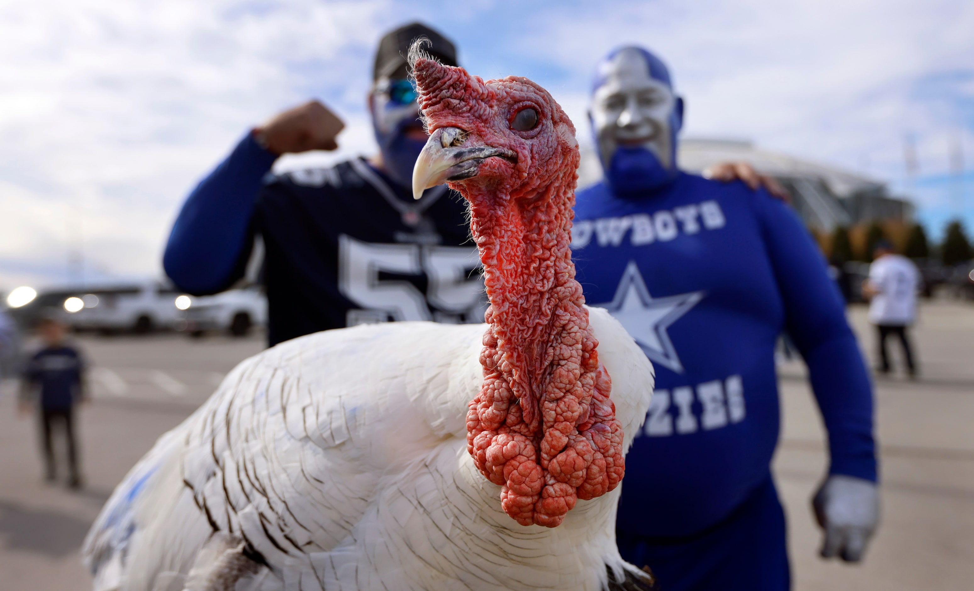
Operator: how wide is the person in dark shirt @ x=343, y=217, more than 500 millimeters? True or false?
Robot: false
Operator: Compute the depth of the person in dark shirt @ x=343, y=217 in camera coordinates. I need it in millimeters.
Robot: The z-distance from the camera to the person in dark shirt @ x=343, y=217 is 1322 millimeters.
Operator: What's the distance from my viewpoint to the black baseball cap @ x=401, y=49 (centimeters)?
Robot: The black baseball cap @ x=401, y=49 is at a depth of 134.3 centimeters.
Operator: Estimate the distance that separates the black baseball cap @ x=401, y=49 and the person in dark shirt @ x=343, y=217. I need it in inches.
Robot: The 3D distance between the black baseball cap @ x=401, y=49 and the person in dark shirt @ x=343, y=217 comes to 13.9 inches.
